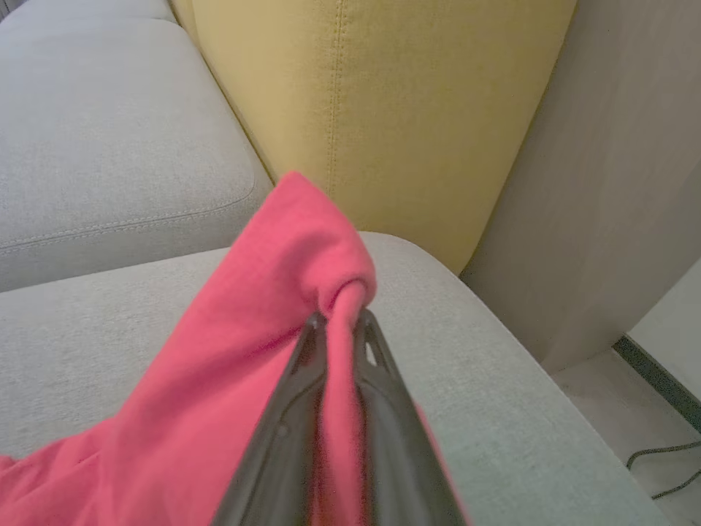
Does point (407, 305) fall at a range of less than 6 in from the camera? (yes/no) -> no
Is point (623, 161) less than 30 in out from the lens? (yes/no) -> yes
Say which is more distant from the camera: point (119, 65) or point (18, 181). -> point (119, 65)
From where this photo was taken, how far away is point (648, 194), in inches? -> 16 in
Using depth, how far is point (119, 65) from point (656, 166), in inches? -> 34 in
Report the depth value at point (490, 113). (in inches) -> 17 in
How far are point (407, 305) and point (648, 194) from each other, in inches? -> 12 in
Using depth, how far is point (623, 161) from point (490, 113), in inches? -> 6 in
